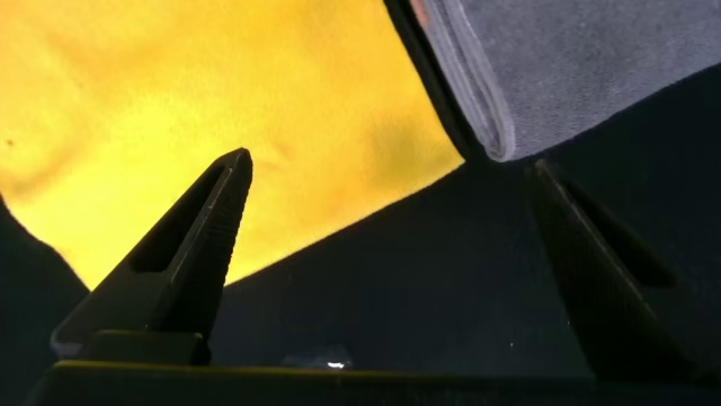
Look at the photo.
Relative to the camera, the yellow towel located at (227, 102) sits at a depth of 22.4 centimeters.
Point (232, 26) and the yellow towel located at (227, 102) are 4.3 centimeters apart.
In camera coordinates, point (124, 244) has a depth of 26.2 centimeters.
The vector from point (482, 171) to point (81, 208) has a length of 27.5 centimeters.
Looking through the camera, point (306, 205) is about 24.1 centimeters away.
